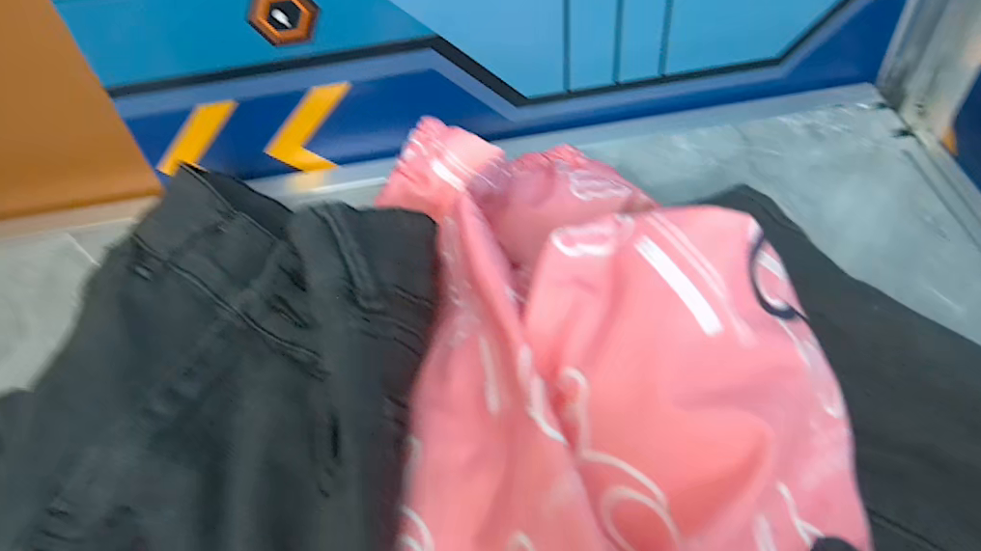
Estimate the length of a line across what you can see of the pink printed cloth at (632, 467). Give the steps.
Actual span: about 14.9 cm
Endpoints: (408, 457), (853, 478)
Span in the image = sqrt((853 - 408)^2 + (478 - 457)^2) = 445 px
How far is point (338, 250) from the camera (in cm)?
28.6
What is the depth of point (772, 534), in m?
0.17
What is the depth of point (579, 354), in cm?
20.7
